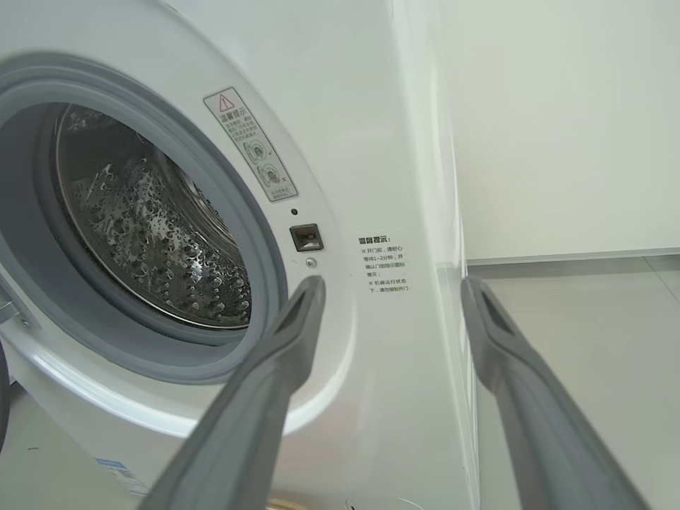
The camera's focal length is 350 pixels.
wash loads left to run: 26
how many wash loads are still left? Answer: 26 loads
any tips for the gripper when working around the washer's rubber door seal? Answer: Keep the finger tips from snagging or pinching the soft grey seal.
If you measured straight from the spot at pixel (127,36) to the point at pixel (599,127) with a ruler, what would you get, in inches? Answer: 29.7
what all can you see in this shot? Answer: An open front-load washing machine with labels on its front, two grey gripper fingers, a white surface behind and a pale floor.
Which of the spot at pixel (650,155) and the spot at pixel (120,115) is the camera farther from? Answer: spot at pixel (650,155)
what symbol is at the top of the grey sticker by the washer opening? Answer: red warning triangle
